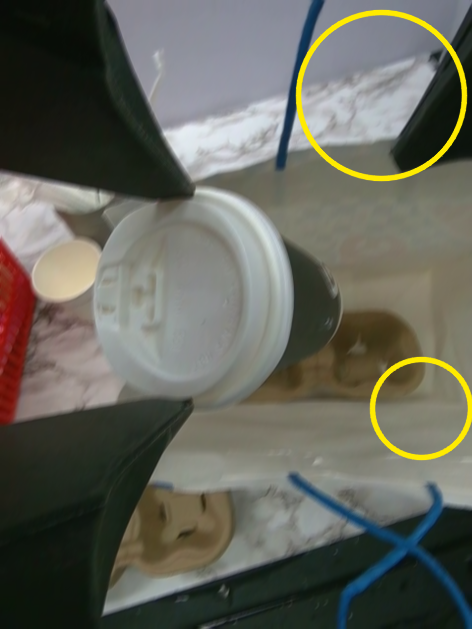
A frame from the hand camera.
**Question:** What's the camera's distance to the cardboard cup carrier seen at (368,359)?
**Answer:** Approximately 45.5cm.

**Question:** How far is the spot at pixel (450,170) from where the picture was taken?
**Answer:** I'd say 20.0cm.

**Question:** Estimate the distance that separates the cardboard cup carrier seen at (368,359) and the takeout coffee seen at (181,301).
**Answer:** About 36.8cm apart.

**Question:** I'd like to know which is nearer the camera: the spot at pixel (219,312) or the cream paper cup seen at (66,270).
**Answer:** The spot at pixel (219,312) is in front.

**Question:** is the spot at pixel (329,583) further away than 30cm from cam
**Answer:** yes

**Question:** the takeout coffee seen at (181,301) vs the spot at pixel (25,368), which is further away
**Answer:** The more distant is the spot at pixel (25,368).

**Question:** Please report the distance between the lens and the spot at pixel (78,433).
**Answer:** I'd estimate 10.3cm.

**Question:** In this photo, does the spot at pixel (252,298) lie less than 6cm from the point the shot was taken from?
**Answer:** no

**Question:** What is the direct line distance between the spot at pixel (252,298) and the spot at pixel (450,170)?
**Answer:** I'd say 15.0cm.

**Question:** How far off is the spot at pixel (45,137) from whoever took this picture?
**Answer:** Estimated at 9.2cm.

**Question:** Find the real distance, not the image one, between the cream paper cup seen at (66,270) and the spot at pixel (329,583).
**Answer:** Looks like 46.0cm.

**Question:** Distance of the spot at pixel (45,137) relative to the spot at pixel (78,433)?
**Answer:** Estimated: 7.6cm.

